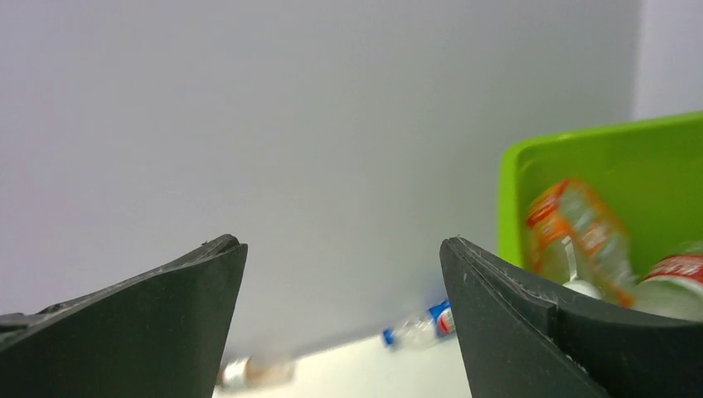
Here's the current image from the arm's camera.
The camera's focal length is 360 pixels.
Prompt: Judging from the image, how far is the point at 278,193 from the point at 148,305, in m?
Response: 0.487

Prompt: Between the point at 70,282 and the point at 276,354, what's the distance, in m?
Response: 0.402

Prompt: Give me the range from the camera to the point at 148,305. Use m.
Response: 0.081

Prompt: What margin of depth does the point at 276,354 have over the point at 472,109, in m?
Response: 0.238

Prompt: How far back from the lens is the point at 444,332, in m?
Response: 0.654

Prompt: What's the 3D distance the point at 472,109 to the point at 432,347, in m?
Response: 0.434

Prompt: What distance is the point at 278,193 from the camera at, in m?
Response: 0.562

Prompt: Please report the distance between the lens and the point at 432,347. Use m.
Response: 0.666

